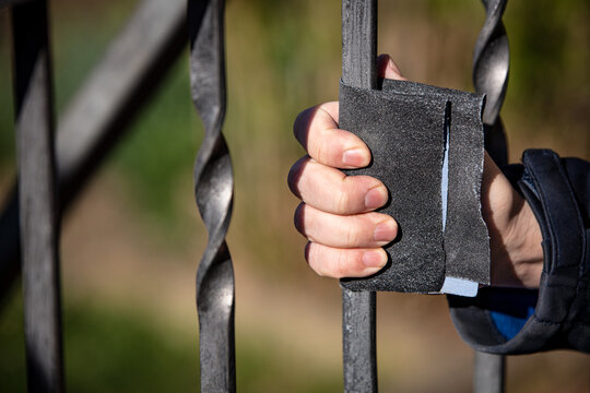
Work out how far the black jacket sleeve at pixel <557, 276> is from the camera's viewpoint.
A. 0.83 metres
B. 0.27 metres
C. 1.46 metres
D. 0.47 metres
D
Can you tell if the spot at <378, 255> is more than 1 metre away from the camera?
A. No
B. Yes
A
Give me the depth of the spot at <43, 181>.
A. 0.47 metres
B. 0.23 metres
A
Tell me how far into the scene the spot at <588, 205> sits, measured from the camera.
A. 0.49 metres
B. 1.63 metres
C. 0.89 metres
A
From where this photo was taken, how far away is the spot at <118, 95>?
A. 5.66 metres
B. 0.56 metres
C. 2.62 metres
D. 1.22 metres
B
